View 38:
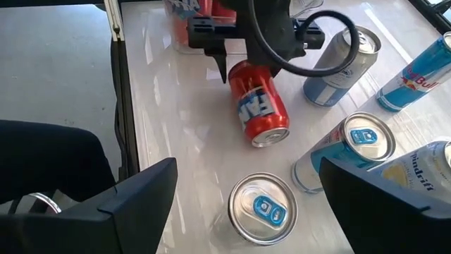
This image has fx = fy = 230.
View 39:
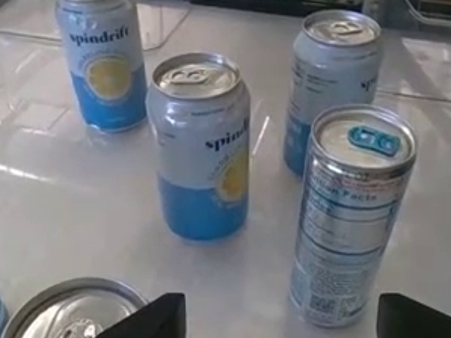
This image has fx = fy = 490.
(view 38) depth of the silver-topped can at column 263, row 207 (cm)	16.9
